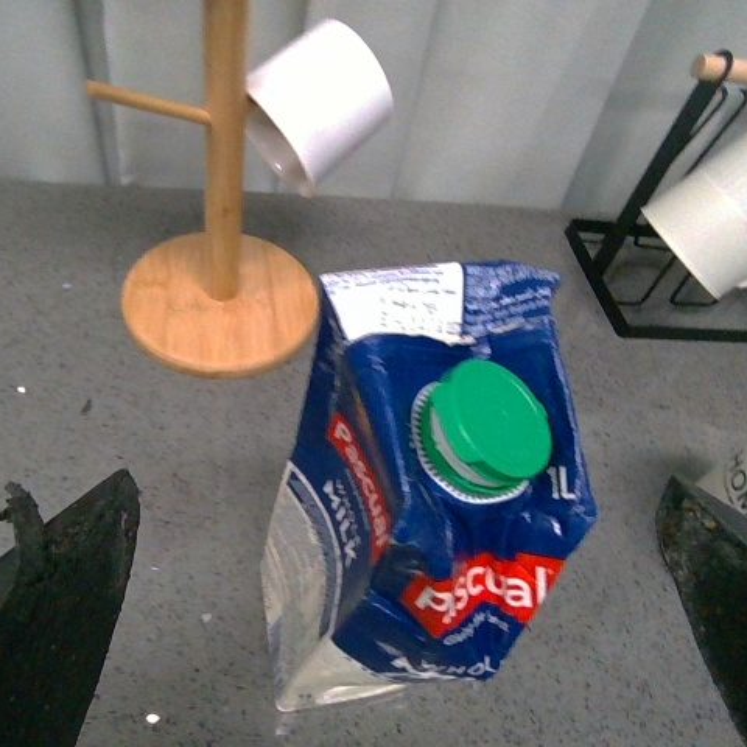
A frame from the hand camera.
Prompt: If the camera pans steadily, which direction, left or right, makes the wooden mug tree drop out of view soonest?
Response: Right

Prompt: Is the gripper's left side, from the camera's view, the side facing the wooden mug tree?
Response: Yes

